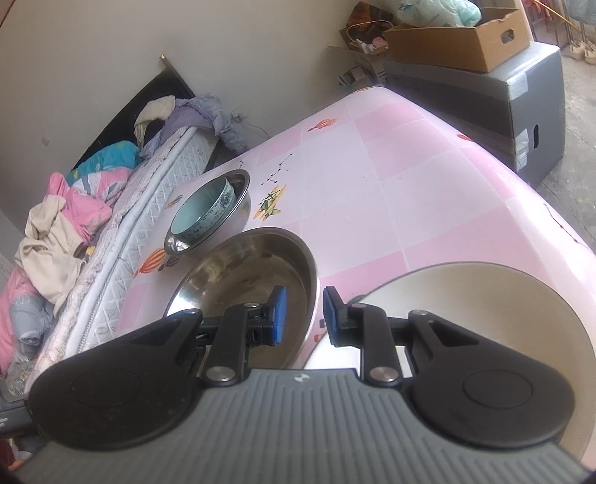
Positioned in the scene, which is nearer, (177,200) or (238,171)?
(238,171)

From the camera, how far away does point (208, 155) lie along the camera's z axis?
1524mm

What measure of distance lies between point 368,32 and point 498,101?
108.1cm

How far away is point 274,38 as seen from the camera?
4.778ft

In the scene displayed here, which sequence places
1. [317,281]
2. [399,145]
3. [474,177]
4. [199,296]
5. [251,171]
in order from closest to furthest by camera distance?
[317,281] < [474,177] < [199,296] < [399,145] < [251,171]

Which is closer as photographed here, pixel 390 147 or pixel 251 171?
pixel 390 147

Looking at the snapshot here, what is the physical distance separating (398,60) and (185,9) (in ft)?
4.71

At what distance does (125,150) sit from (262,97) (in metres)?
0.95

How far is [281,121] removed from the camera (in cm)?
181.4

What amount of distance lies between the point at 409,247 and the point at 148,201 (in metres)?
0.98

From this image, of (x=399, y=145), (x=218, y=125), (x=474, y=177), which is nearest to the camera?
(x=474, y=177)

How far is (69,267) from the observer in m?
0.70

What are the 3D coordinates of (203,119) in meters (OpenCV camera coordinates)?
(-0.559, -0.618, 1.441)

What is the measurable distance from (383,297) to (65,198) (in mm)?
1261

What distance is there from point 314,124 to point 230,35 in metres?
1.44

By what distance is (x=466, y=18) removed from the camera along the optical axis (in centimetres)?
52.0

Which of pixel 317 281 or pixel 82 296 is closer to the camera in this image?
pixel 317 281

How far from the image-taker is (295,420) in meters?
0.04

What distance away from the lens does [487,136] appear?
60.5cm

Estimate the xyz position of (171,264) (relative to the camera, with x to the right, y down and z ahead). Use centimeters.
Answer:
(-22.2, 6.3, 43.8)

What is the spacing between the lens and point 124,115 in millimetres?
1608

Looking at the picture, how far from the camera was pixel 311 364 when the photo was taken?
0.16 m

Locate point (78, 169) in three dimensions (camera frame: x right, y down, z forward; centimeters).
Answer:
(-148.3, -38.2, 138.0)
